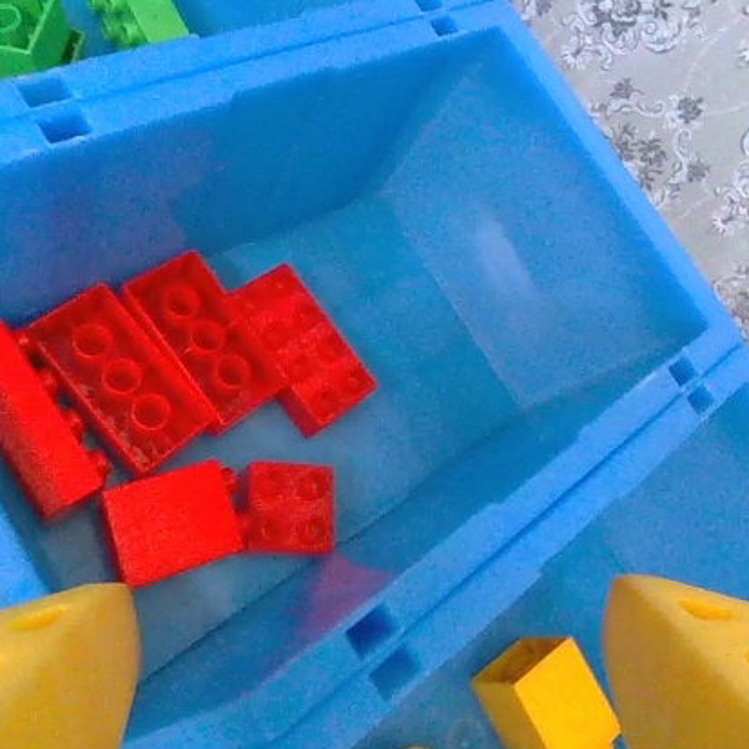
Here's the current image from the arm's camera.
If the robot picked up the yellow cube at 546,704, it would carry it to the long red lego at 9,392 by moving it to the left in the frame.
the on-screen vertical direction for getting the yellow cube at 546,704 to the long red lego at 9,392 is up
